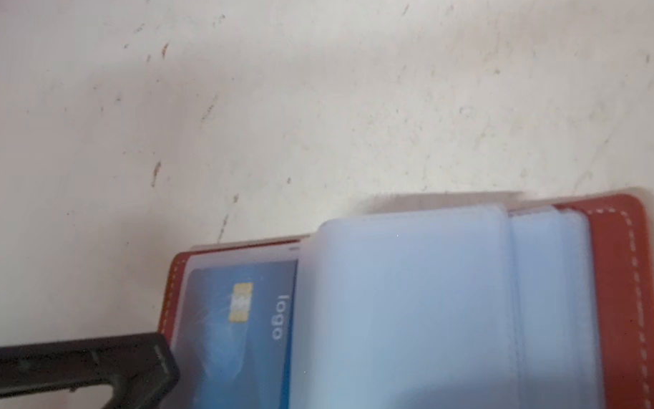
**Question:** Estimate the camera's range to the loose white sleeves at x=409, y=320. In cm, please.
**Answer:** 10.5 cm

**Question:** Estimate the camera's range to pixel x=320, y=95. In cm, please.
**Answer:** 17.3 cm

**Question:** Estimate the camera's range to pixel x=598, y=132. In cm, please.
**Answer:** 10.6 cm

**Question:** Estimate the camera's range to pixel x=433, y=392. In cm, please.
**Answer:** 9.8 cm

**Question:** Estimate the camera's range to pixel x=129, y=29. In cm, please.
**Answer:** 28.5 cm

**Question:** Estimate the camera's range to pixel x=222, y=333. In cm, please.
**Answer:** 15.6 cm

